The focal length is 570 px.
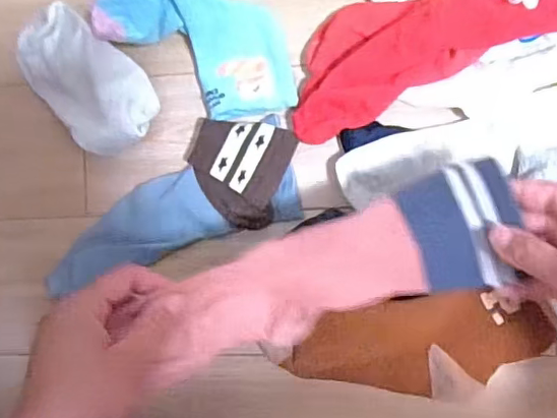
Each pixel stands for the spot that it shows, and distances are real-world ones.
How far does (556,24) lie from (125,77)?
349 mm

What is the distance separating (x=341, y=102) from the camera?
454mm

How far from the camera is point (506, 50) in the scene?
44.4cm

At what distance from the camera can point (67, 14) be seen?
0.491 metres

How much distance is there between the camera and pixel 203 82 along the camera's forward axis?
19.24 inches

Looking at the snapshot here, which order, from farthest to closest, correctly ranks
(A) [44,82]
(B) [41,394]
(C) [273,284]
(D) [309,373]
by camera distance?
(A) [44,82] → (D) [309,373] → (C) [273,284] → (B) [41,394]

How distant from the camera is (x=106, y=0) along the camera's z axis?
45.6 cm

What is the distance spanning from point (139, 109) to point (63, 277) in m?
0.160

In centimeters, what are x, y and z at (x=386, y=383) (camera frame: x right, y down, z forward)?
(8.9, 14.3, 45.8)

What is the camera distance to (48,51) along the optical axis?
500 millimetres

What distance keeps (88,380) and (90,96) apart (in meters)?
0.252

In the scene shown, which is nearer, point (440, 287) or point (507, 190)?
point (507, 190)

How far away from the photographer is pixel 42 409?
0.316m

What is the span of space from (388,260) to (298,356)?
0.378 ft

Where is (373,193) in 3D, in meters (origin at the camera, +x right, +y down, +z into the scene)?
(0.077, -0.012, 0.458)

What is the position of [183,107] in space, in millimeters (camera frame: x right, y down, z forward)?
(-84, -90, 507)

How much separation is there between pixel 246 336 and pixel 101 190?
0.211 m

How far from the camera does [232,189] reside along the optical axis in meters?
0.477

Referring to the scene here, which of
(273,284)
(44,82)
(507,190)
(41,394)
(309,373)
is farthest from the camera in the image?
(44,82)

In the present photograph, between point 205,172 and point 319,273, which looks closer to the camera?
point 319,273

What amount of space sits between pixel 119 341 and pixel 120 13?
0.855 feet

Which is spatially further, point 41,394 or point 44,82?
point 44,82

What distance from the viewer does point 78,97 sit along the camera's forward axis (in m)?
0.498
